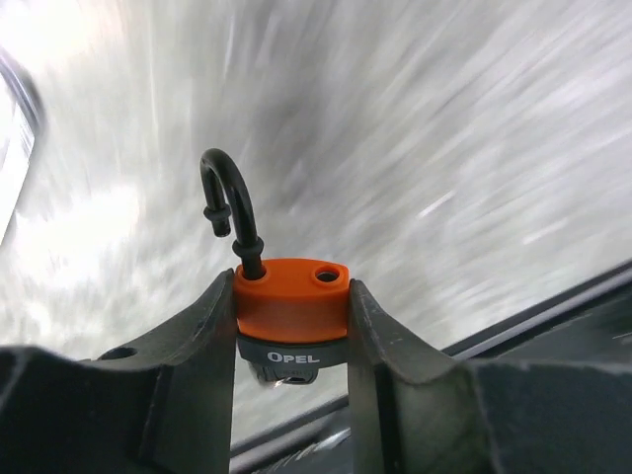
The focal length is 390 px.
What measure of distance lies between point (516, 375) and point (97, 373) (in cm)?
4.7

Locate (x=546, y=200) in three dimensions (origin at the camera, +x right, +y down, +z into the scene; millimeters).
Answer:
(169, -28, 280)

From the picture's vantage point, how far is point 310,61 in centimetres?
19.1

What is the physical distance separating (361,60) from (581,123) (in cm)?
16.7

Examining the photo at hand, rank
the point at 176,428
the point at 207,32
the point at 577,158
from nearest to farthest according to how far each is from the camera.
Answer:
the point at 176,428 → the point at 207,32 → the point at 577,158

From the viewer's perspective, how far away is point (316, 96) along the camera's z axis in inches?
7.82

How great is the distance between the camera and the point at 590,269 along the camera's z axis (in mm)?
331

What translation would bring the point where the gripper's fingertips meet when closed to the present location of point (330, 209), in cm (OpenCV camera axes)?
(1.5, -3.5, 8.0)

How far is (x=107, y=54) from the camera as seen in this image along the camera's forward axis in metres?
0.164

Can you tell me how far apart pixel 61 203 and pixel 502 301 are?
0.311m

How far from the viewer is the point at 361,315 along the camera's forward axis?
107 millimetres

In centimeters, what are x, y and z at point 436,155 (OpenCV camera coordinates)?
(7.5, -5.1, 23.5)

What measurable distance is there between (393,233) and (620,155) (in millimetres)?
187

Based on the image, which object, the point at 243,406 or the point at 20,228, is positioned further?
the point at 243,406

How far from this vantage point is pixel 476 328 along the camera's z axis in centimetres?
31.9

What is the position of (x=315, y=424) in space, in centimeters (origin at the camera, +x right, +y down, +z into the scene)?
(0.1, 15.1, 31.5)

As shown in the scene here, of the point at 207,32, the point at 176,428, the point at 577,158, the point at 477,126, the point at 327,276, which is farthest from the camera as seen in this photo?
the point at 577,158

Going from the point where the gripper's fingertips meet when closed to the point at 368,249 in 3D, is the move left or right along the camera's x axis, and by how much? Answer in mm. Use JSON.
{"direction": "right", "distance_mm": 41}

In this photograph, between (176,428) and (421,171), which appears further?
(421,171)

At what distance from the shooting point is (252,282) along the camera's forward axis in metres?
0.133

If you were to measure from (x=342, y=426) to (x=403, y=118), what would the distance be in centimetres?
25.0

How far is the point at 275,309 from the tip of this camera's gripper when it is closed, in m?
0.022

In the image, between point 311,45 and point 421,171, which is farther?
point 421,171

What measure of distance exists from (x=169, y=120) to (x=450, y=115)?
15.6 cm

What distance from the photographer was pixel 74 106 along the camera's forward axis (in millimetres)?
169

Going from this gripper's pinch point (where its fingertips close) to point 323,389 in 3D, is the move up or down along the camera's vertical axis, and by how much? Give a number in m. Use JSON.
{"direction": "down", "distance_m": 0.098}

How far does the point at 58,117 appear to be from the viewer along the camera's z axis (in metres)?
0.169
